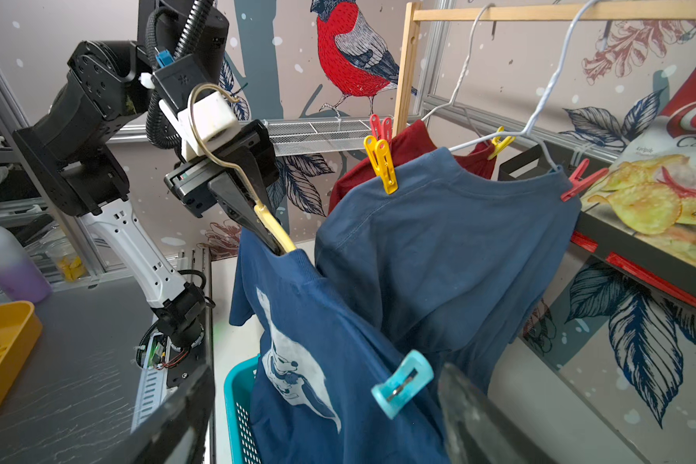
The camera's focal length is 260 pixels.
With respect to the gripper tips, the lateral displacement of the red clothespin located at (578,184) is 344 mm right.
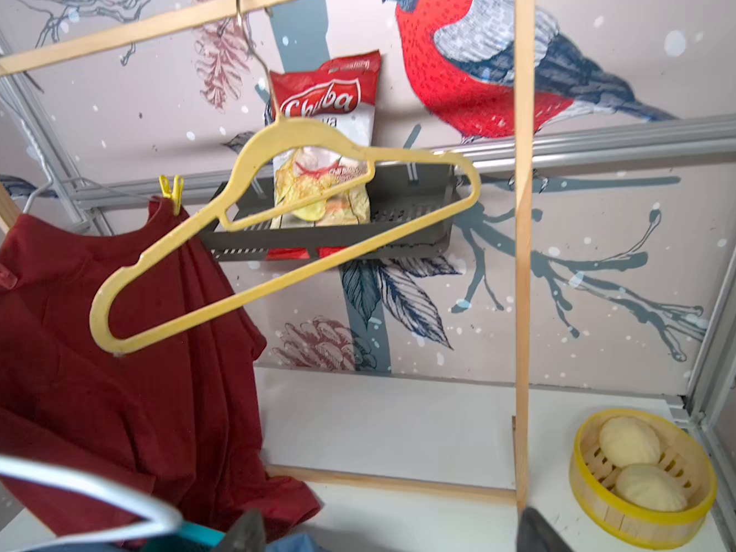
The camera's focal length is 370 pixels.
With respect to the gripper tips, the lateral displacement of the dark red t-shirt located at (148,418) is 267 mm left.
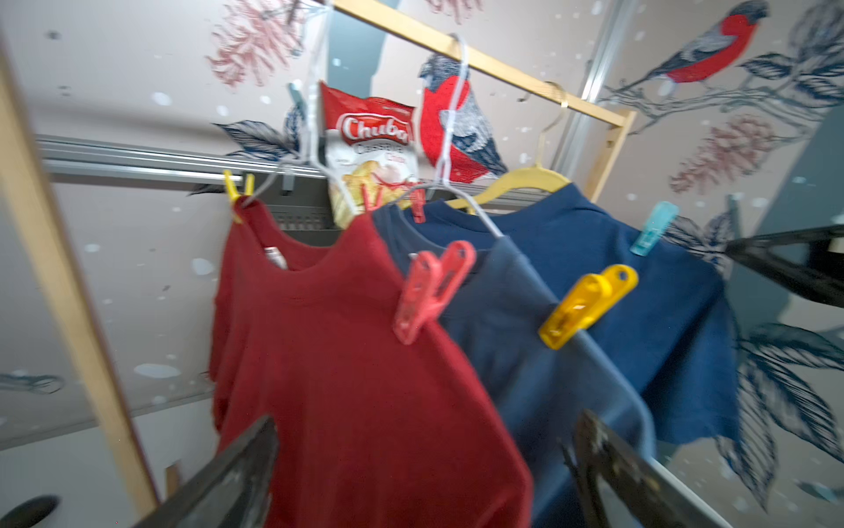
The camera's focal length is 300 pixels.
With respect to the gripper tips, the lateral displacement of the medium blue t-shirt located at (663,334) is 264 mm right.
